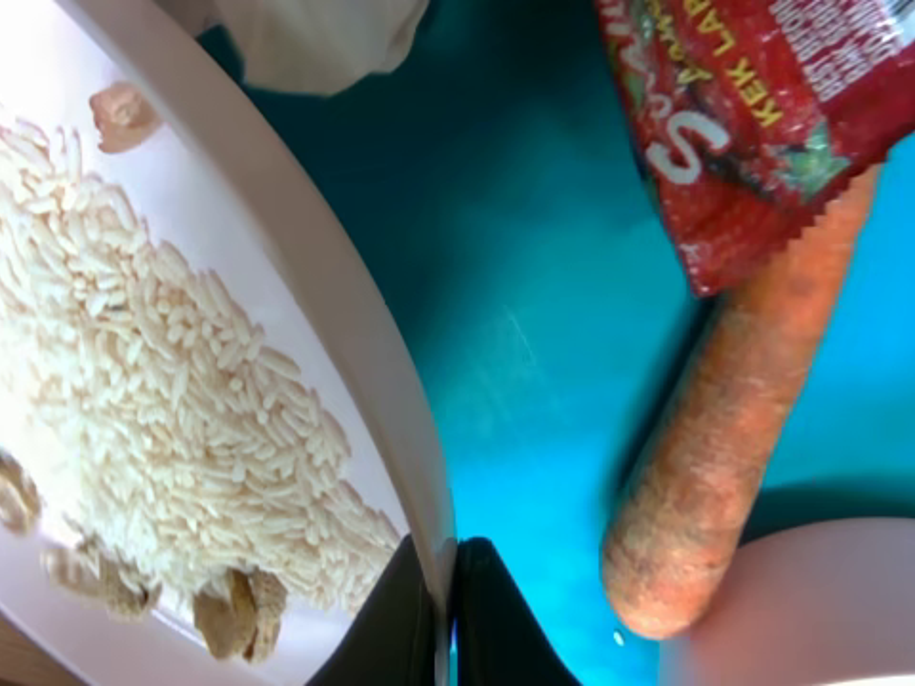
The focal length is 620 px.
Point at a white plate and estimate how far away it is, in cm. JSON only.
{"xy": [313, 315], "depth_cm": 7.0}
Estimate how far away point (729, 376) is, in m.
0.115
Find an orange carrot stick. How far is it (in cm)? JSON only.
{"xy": [677, 526], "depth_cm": 13.0}
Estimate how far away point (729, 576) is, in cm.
15.2
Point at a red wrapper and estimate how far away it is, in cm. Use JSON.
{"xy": [778, 88], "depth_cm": 9.1}
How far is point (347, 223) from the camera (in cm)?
13.1
